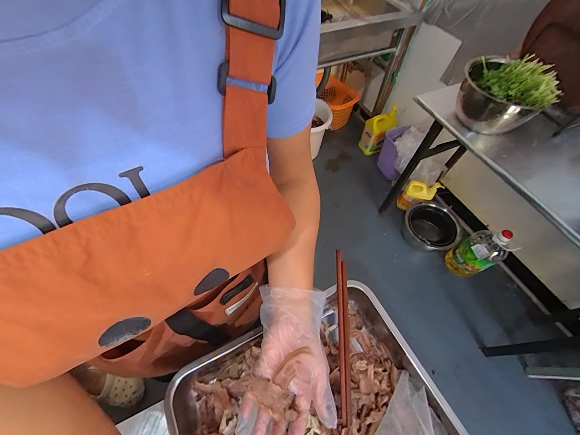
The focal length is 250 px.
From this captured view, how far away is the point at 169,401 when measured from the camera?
1.107ft

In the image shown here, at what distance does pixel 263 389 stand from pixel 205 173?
293 mm

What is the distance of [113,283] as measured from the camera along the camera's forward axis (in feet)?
0.53

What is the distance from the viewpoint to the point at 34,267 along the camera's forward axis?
0.443ft

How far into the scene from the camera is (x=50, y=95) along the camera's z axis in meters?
0.12

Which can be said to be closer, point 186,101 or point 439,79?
point 186,101

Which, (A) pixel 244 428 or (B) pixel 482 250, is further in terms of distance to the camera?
(B) pixel 482 250

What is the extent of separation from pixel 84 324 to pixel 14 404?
13.8 cm

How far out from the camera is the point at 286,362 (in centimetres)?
32.0

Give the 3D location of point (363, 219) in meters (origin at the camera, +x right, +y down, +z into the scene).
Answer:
(0.496, 0.012, 1.700)

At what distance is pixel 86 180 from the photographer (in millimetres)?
143

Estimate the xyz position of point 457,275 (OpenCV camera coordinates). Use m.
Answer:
(0.933, 0.324, 1.404)

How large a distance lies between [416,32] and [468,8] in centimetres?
30.2

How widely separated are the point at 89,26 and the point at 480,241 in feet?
5.19

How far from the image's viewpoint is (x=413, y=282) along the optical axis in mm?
1416

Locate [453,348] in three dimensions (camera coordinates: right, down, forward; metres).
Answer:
(0.804, 0.645, 1.234)

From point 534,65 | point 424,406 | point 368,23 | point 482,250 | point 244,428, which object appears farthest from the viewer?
point 368,23

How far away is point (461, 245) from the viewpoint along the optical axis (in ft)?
4.09

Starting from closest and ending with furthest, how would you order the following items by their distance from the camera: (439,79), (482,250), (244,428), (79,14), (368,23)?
(79,14)
(244,428)
(482,250)
(439,79)
(368,23)

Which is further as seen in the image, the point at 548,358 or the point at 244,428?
the point at 548,358

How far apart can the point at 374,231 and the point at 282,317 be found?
1.40 meters

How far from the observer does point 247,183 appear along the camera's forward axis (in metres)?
0.20

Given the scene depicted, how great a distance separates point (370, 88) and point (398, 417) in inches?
72.88
